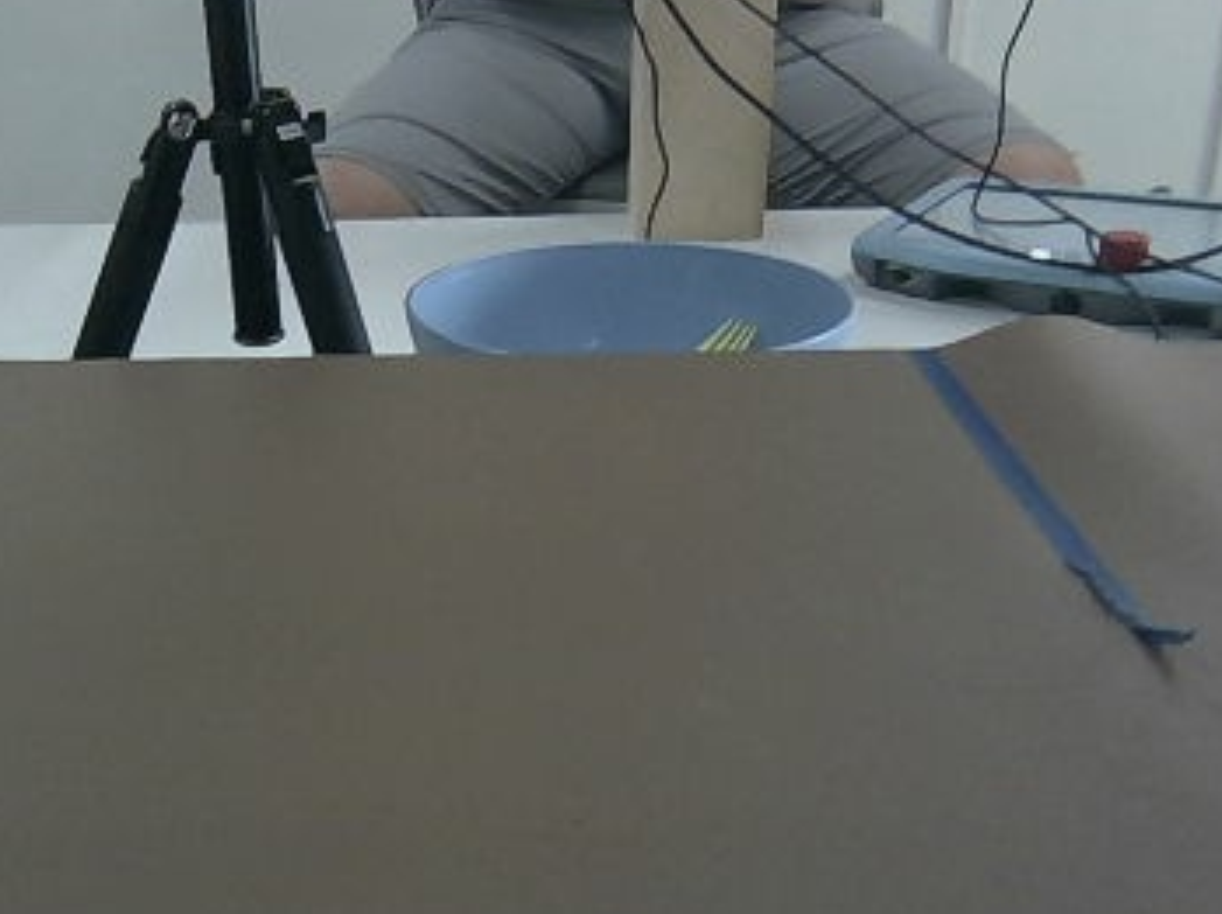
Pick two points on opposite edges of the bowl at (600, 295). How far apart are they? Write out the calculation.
Actual size ≈ 19.7 cm
Opposite edges: (407, 297), (852, 297)
Size in pixels = 852 − 407 = 445 px
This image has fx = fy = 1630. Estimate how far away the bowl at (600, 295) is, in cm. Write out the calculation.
Depth = focal length × actual size / size in pixels = 1630 × 19.7 / 445 = 72.2 cm
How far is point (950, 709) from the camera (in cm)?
37.8
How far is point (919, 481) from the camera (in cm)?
50.2
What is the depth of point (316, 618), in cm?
43.0
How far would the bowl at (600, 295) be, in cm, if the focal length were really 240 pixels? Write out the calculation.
Depth = focal length × actual size / size in pixels = 240 × 19.7 / 445 = 10.6 cm
